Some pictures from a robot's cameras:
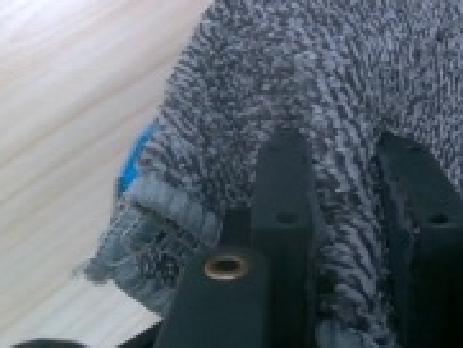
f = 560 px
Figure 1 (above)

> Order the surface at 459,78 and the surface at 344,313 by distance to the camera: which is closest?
surface at 344,313
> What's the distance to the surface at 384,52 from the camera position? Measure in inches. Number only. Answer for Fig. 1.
4.2
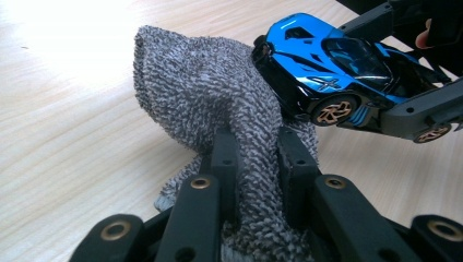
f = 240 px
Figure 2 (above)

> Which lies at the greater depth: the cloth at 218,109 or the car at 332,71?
car
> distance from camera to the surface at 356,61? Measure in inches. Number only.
5.0
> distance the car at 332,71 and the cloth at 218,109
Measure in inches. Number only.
2.4
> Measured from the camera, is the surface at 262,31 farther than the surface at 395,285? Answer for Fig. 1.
yes
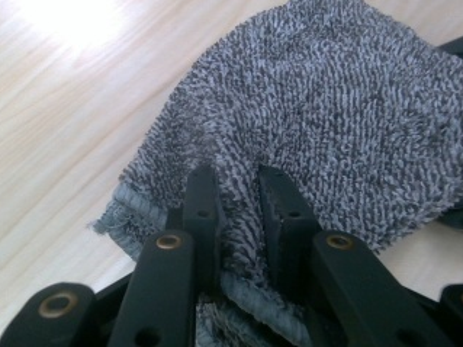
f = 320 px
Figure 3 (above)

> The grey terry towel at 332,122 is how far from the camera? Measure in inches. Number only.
4.2
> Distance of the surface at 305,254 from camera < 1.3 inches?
no
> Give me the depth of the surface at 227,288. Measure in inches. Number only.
3.2
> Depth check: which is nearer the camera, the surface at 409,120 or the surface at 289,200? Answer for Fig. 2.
surface at 289,200
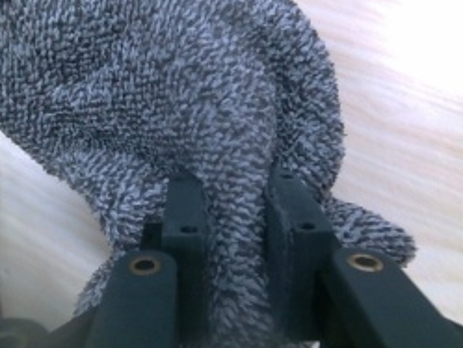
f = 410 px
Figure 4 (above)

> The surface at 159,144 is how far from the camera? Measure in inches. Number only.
3.5
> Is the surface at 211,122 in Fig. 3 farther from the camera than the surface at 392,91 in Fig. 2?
no
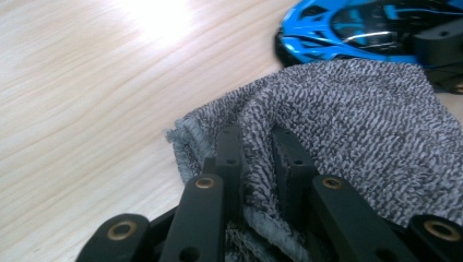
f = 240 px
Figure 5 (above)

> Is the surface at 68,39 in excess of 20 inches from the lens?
no
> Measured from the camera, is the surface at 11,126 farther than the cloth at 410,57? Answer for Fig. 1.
yes
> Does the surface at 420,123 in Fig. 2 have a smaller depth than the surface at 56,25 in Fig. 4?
no
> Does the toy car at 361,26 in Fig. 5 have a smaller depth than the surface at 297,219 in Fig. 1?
no
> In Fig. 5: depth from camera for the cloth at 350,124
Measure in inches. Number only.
3.6
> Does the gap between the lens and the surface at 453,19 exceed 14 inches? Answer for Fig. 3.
no
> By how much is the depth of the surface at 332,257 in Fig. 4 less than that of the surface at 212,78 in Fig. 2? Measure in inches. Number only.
1.0
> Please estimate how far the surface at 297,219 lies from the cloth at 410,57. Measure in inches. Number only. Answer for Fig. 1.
2.1
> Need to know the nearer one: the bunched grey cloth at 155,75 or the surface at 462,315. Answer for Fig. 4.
bunched grey cloth at 155,75
